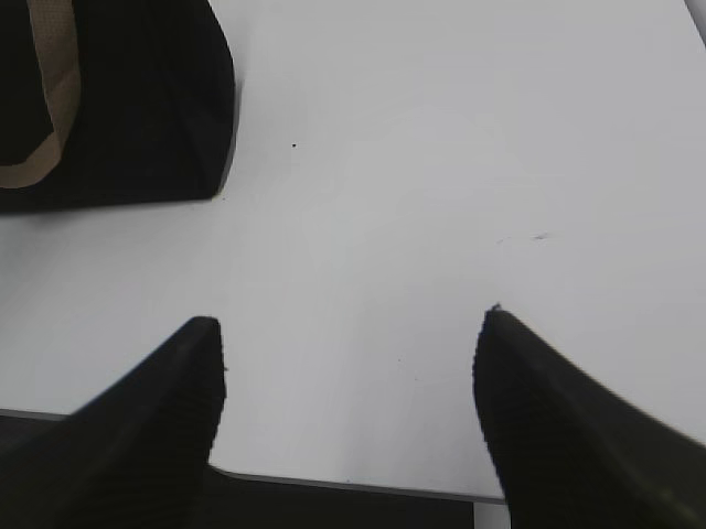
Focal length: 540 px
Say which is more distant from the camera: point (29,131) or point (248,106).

Point (248,106).

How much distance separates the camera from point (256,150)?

46.3 centimetres.

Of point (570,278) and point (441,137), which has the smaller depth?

Point (570,278).

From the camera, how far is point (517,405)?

9.6 centimetres.

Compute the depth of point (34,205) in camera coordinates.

43.7 centimetres.

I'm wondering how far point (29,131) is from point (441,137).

31.4 centimetres.

